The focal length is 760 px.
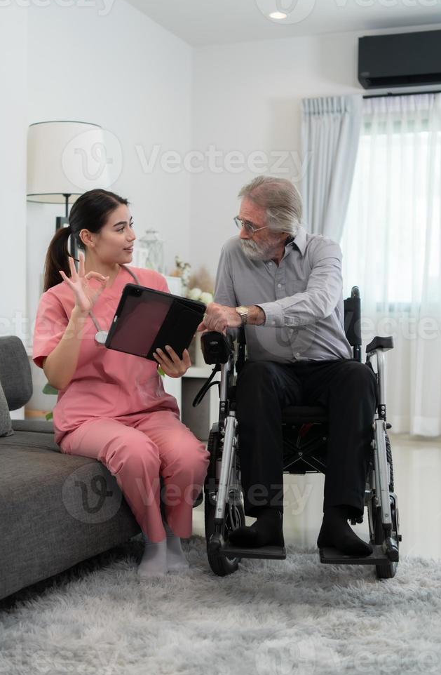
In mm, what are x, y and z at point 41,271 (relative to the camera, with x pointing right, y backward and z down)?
(-878, -3734, -324)

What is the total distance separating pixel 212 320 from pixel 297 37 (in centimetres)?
348

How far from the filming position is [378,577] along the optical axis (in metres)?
2.07

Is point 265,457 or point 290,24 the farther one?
point 290,24

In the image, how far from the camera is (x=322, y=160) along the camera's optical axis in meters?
4.91

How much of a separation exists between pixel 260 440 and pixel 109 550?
652 millimetres

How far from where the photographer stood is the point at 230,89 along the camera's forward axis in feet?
17.1

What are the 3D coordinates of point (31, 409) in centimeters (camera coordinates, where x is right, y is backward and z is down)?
(-83, -337, 32)

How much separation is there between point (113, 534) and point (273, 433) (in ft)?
1.69

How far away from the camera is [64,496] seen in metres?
1.92

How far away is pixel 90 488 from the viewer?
79.0 inches

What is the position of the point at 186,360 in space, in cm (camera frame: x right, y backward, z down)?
(-10, -232, 7)

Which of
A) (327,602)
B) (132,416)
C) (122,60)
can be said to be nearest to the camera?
(327,602)

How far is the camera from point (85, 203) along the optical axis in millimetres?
2329

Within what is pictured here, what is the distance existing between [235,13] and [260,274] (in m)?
2.83

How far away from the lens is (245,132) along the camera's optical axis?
17.0 feet

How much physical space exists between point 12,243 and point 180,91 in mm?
2512

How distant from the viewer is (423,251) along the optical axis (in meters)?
4.81

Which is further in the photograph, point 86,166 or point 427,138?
point 427,138

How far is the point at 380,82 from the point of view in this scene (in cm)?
474

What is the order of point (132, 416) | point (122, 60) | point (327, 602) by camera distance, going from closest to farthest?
point (327, 602), point (132, 416), point (122, 60)

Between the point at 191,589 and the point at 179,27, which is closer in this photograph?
the point at 191,589

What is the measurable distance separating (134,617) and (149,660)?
224 mm
